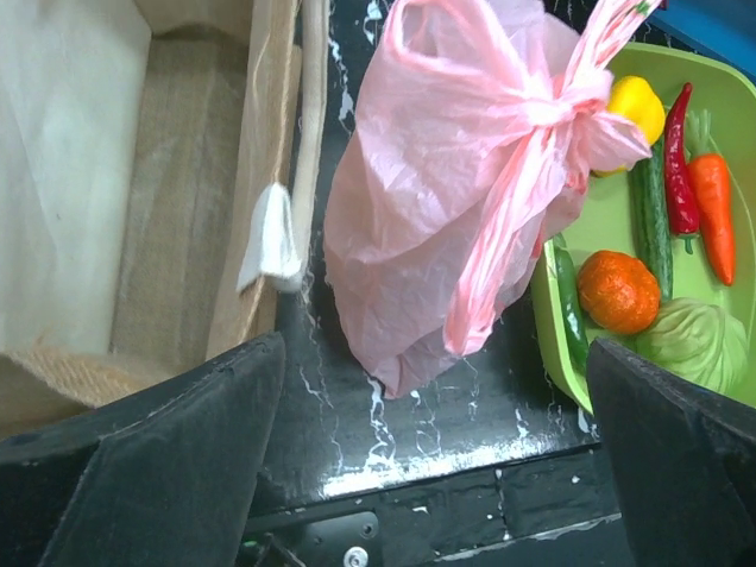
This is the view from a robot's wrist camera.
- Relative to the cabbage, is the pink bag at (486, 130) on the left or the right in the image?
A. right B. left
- B
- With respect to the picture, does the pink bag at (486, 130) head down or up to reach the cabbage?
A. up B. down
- B
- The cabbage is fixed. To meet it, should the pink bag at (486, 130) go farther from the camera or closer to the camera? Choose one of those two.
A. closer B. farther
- B
